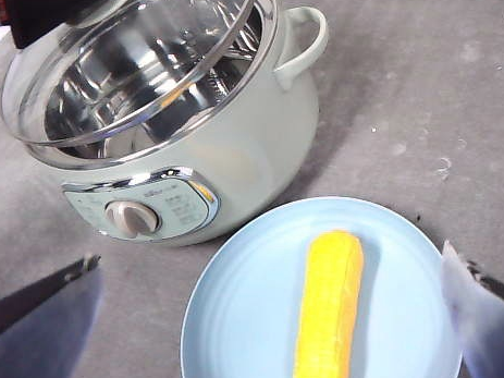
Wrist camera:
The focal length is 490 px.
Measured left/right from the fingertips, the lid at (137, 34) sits 13.2 cm left.
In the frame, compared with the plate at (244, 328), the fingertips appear higher.
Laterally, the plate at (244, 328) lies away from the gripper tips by 2.3 cm left.
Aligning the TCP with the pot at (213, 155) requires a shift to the left.
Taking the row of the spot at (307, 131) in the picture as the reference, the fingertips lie below it.
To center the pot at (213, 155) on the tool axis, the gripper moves 4.4 cm left and 4.4 cm down.
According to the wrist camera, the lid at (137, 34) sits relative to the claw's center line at 2.6 cm up.
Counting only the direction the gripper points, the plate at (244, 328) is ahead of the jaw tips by 19.2 cm.
